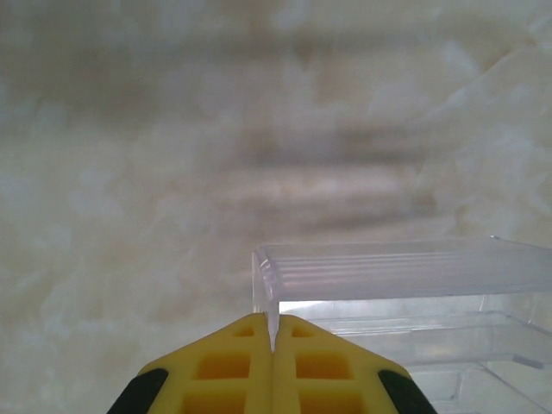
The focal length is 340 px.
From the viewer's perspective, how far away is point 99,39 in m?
0.16

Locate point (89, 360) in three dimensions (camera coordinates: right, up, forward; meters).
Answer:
(-0.103, -0.085, 0.190)

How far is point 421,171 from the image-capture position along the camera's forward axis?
0.605 feet

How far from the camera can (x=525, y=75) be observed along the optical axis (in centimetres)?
18.0

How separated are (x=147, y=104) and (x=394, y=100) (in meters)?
0.13

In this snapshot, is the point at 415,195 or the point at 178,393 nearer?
the point at 178,393

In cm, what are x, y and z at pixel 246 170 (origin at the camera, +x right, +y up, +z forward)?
(-1.3, 2.1, 17.8)

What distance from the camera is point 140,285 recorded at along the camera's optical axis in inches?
7.28

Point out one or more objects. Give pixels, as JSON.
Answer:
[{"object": "clear ridged plastic rack", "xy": [405, 267]}]

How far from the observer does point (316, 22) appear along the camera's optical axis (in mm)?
169

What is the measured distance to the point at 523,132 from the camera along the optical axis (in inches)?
7.26

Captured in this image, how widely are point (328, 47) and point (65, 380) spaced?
0.23 m

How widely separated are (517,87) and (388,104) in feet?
0.23

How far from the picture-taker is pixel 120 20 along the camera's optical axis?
0.16 metres

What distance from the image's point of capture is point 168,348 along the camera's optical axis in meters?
0.19

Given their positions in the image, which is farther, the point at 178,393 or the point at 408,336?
the point at 408,336

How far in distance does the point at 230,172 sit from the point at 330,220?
6.0 cm

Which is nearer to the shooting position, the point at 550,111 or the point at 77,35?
the point at 77,35
